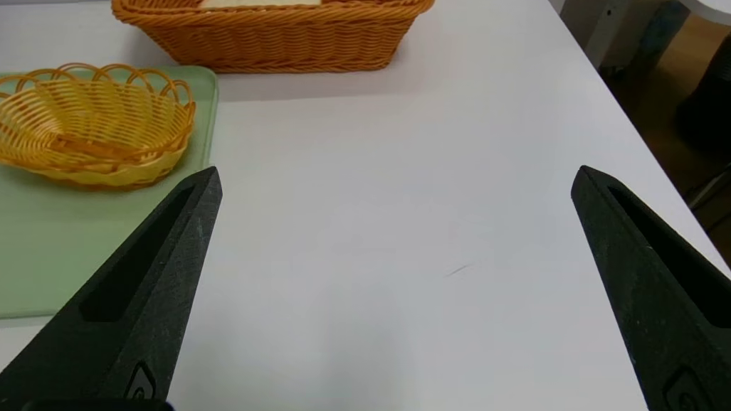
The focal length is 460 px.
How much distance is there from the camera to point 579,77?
0.492 m

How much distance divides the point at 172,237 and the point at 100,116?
378 millimetres

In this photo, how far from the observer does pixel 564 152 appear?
1.379ft

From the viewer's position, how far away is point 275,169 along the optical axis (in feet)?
1.306

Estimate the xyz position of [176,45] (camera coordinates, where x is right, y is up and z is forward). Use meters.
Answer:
(-0.181, 0.153, 0.434)

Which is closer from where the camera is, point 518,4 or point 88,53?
point 88,53

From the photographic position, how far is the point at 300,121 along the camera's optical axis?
0.437m

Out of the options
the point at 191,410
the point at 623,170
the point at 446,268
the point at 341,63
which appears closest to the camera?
the point at 191,410

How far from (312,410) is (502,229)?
195 mm

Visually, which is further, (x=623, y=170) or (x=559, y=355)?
(x=623, y=170)

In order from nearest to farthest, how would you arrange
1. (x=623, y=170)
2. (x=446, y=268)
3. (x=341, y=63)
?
1. (x=446, y=268)
2. (x=623, y=170)
3. (x=341, y=63)

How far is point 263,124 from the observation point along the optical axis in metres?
0.432

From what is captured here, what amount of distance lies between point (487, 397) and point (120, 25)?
0.552 m

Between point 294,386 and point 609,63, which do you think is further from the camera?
point 609,63

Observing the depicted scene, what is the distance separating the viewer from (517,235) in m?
0.362

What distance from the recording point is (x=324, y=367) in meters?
0.294

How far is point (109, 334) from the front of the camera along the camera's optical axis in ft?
0.228

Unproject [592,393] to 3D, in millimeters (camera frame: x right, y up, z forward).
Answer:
(141, -117, 289)

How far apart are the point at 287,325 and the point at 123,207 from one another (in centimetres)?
17.1

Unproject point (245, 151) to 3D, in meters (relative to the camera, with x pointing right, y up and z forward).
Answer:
(-0.107, 0.048, 0.410)

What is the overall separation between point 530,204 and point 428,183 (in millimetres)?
85

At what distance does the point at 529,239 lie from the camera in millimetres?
360

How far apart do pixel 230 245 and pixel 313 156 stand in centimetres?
11.0
